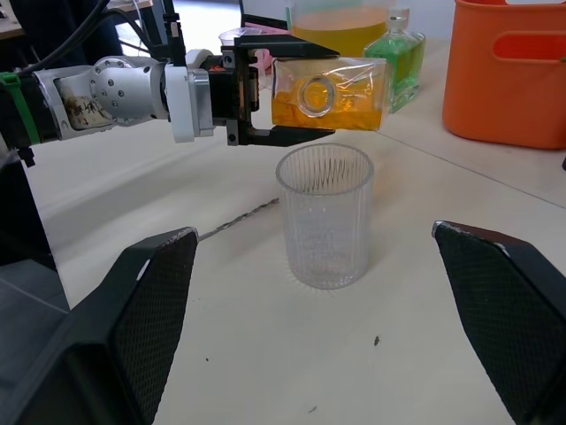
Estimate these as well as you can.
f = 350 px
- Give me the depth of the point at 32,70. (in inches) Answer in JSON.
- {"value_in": 11.3}
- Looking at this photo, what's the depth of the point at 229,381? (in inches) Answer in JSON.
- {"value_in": 8.8}
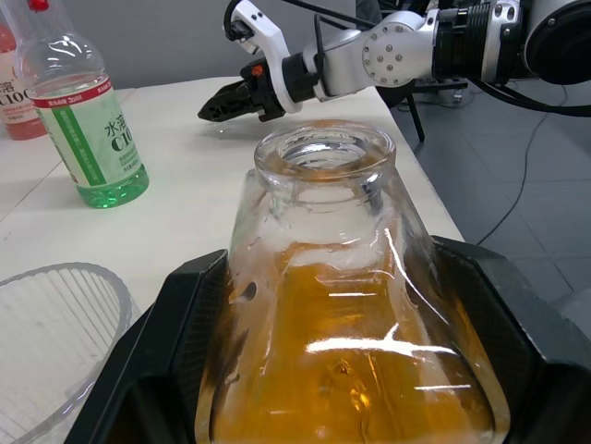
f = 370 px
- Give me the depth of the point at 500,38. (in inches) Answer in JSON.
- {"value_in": 11.3}
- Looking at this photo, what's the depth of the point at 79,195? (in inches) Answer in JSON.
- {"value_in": 13.3}
